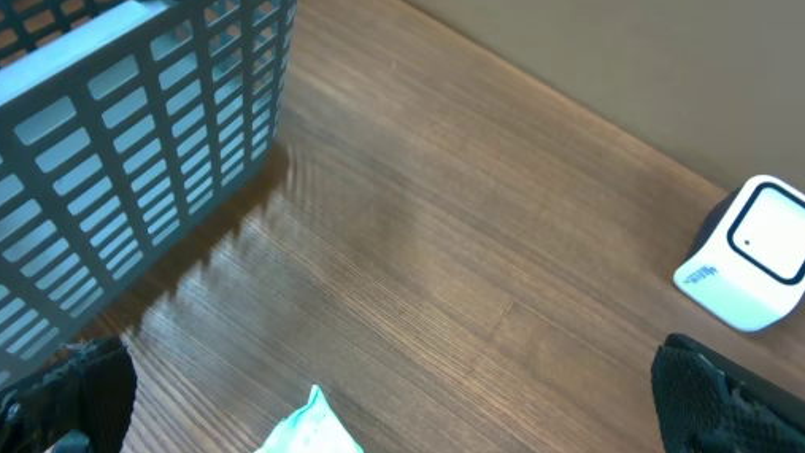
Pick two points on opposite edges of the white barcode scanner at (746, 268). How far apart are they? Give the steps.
Physical size: about 14.1 cm
Edges: (716, 314), (798, 191)
Size in pixels = sqrt((798 - 716)^2 + (314 - 191)^2) = 148 px
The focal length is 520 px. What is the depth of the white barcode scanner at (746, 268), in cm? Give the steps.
Distance from the camera = focal length * physical size / size in pixels = 520 * 14.1 / 148 = 49.5 cm
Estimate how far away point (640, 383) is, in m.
0.45
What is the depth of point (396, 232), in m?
0.49
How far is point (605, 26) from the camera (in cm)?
55.9
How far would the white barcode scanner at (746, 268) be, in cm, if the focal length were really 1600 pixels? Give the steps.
Distance from the camera = focal length * physical size / size in pixels = 1600 * 14.1 / 148 = 152.4 cm
